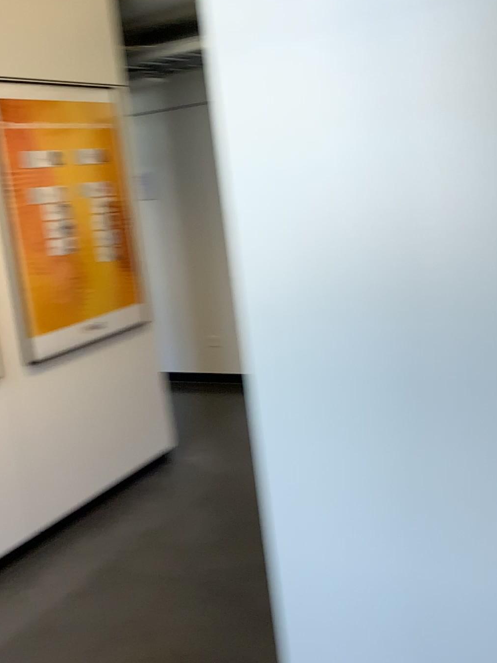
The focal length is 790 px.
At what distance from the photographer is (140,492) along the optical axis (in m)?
4.13

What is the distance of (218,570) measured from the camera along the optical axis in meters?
3.28

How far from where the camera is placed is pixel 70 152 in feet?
12.3

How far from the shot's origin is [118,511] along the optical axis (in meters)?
3.95

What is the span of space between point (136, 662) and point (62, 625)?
16.5 inches

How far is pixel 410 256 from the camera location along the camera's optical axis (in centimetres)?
111

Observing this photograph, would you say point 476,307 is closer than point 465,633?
Yes

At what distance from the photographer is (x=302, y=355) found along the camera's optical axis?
4.01 feet

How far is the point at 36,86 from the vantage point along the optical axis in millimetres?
3566

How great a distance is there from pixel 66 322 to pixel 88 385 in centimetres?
36

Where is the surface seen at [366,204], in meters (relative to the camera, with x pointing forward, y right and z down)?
(1.12, 0.17, -0.18)

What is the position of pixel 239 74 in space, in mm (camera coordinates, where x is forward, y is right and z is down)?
(1153, -12, -382)

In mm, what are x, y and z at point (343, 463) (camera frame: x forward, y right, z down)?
(1232, 146, 201)

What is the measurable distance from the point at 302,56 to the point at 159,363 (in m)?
3.40

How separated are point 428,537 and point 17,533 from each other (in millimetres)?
2753

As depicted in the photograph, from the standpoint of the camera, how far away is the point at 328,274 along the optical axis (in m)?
1.18

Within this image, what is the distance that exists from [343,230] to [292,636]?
2.30ft

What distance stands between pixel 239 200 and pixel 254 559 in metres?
2.40

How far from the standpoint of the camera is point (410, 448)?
46.2 inches

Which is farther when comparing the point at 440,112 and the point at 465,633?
the point at 465,633
